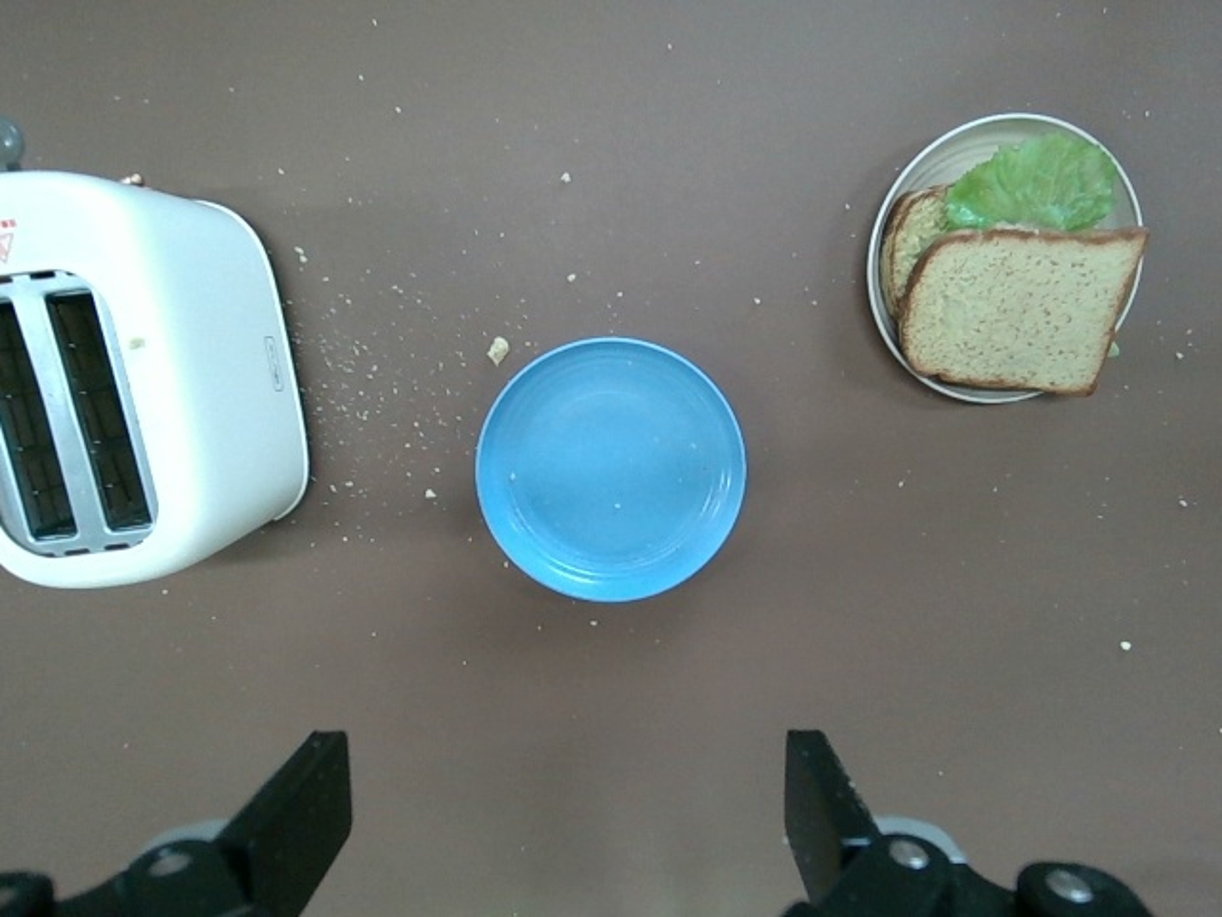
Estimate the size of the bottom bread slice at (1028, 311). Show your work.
Real size ~ 14.1 cm
Edge pixels: (902, 311), (1119, 311)
Size in the image = 1119 - 902 = 217 px
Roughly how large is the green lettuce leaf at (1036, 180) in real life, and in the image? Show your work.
Real size ~ 9.8 cm
Edge pixels: (959, 179), (1114, 182)
Size in the image = sqrt((1114 - 959)**2 + (182 - 179)**2) = 155 px
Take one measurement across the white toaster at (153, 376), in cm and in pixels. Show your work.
Real size ~ 21.5 cm
Edge pixels: (153, 191), (153, 577)
Size in the image = 577 - 191 = 386 px
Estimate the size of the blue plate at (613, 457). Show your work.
Real size ~ 19.8 cm
Edge pixels: (476, 469), (745, 469)
Size in the image = 745 - 476 = 269 px
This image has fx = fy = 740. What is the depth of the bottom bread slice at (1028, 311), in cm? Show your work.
Depth = focal length * real size / size in the image = 740 * 14.1 / 217 = 48.1 cm
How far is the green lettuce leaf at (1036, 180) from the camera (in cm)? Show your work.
Depth = focal length * real size / size in the image = 740 * 9.8 / 155 = 46.8 cm
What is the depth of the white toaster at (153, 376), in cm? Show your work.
Depth = focal length * real size / size in the image = 740 * 21.5 / 386 = 41.2 cm
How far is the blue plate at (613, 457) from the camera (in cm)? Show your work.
Depth = focal length * real size / size in the image = 740 * 19.8 / 269 = 54.5 cm
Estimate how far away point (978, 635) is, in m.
0.601
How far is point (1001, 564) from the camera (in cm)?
59.0
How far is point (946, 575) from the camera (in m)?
0.590
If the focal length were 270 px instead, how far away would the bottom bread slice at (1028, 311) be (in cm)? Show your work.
Depth = focal length * real size / size in the image = 270 * 14.1 / 217 = 17.5 cm
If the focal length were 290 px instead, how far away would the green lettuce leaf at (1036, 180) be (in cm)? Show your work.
Depth = focal length * real size / size in the image = 290 * 9.8 / 155 = 18.3 cm
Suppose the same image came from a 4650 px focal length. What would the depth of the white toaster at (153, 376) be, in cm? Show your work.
Depth = focal length * real size / size in the image = 4650 * 21.5 / 386 = 259.0 cm
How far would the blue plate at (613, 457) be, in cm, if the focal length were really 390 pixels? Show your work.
Depth = focal length * real size / size in the image = 390 * 19.8 / 269 = 28.7 cm
